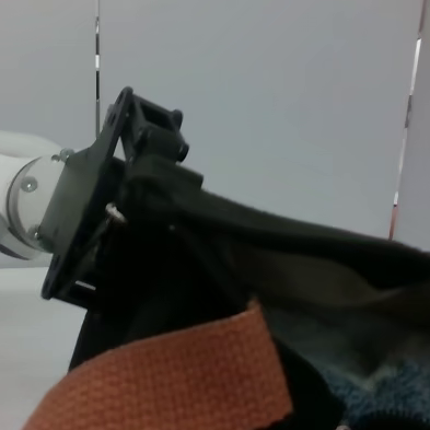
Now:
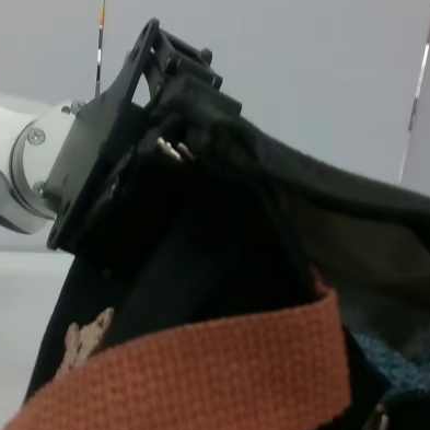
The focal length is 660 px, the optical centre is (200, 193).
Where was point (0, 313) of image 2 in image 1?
[16, 329]
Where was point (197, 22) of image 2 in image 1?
[191, 36]
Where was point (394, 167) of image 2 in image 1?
[393, 164]
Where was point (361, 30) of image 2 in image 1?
[353, 32]
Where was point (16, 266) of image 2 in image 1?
[30, 281]
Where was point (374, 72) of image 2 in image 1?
[368, 73]
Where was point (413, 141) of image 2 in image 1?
[410, 138]
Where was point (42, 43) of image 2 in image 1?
[42, 65]
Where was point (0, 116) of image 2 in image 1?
out of view
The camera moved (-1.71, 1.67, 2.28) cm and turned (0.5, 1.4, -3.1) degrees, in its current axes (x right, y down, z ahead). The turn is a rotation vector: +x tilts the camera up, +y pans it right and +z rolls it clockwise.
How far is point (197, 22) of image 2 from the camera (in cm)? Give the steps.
Same point in image 1: (191, 36)
Lens distortion: small
With the camera's turn undone = (191, 36) rotated by (-0.5, -1.4, 3.1) degrees = (183, 41)
Shift in y = 41 - 22 = 19 px
Pixels from centre = 41 - 193 = -152 px
Depth = (focal length × move down - pixels from centre × move ahead) / shift = (660 × 1.67 - (-152) × 2.28) / 19 = (1102.2 - (-346.56)) / 19 = 1448.76 / 19 = 76.3 cm
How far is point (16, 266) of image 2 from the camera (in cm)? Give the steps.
Same point in image 1: (30, 281)
Lens distortion: small
With the camera's turn undone = (30, 281) rotated by (-0.5, -1.4, 3.1) degrees = (8, 278)
Shift in y = 278 - 266 = 12 px
Pixels from centre = 278 - 193 = 85 px
Depth = (focal length × move down - pixels from centre × move ahead) / shift = (660 × 1.67 - 85 × 2.28) / 12 = (1102.2 - 193.8) / 12 = 908.4 / 12 = 75.7 cm
